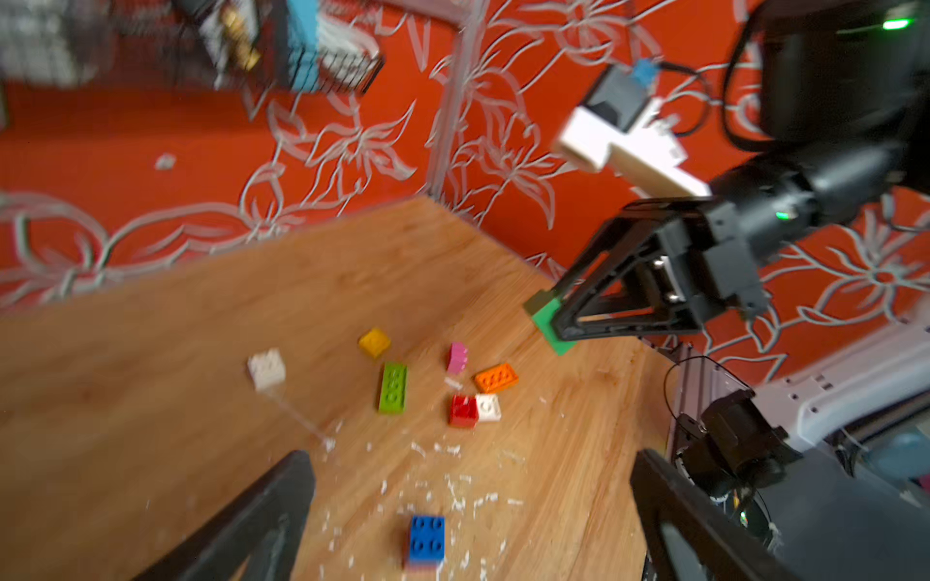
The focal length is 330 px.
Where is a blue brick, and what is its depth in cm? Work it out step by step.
Location: (427, 537)
Opposite edges: (409, 542), (444, 542)
Size in pixels = 444 - 409 = 35 px
Actual size ≈ 3.3 cm
Distance from the camera = focal length × actual size / size in pixels = 330 × 3.3 / 35 = 31.1 cm
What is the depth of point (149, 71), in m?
0.28
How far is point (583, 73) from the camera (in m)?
0.65
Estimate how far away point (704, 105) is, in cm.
56.7
